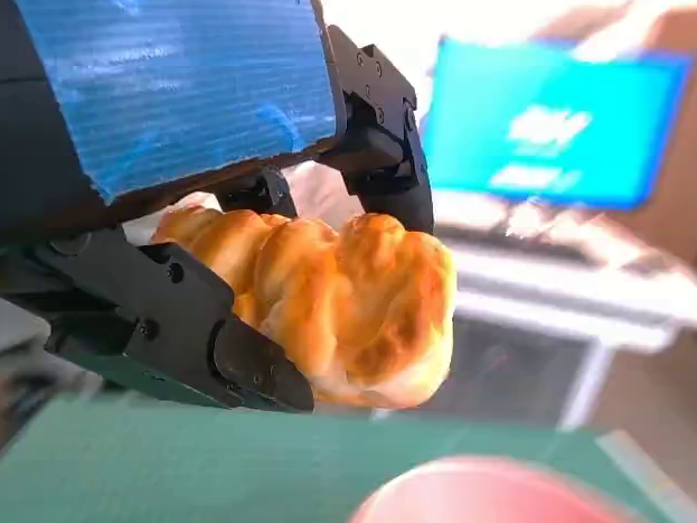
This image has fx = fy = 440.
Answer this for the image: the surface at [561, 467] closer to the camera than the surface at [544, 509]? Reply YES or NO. NO
